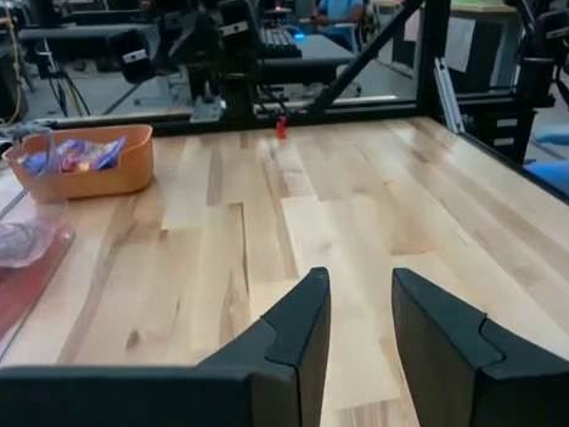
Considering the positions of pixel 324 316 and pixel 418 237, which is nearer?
pixel 324 316

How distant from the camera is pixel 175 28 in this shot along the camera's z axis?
50.2cm

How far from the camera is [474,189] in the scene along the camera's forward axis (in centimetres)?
46.2

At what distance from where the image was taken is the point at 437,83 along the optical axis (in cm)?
68.8

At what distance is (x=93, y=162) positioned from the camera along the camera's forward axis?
48.6 cm

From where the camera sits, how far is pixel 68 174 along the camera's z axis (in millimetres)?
481

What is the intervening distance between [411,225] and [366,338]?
0.540ft

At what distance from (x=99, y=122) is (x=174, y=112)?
13.0 centimetres

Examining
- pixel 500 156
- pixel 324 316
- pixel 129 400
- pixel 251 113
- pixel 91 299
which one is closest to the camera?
pixel 129 400

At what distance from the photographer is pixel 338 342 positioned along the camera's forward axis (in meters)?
0.274

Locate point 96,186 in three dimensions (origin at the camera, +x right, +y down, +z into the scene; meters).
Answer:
(-0.222, -0.032, 0.494)

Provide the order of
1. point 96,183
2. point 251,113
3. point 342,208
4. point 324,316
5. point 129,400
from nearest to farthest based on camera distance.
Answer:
1. point 129,400
2. point 324,316
3. point 342,208
4. point 96,183
5. point 251,113

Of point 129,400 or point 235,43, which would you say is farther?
point 235,43

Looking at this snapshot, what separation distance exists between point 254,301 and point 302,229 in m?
0.114

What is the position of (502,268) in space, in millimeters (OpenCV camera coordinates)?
(192, 48, 328)

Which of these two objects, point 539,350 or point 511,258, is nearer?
point 539,350

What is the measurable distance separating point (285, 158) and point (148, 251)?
10.30 inches

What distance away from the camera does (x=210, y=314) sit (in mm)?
309

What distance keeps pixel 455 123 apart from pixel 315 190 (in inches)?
13.06

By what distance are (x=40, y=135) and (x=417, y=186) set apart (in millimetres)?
492

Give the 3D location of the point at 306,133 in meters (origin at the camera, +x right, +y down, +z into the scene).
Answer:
(0.041, -0.139, 0.687)

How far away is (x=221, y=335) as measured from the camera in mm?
290

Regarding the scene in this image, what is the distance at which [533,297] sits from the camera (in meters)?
0.293
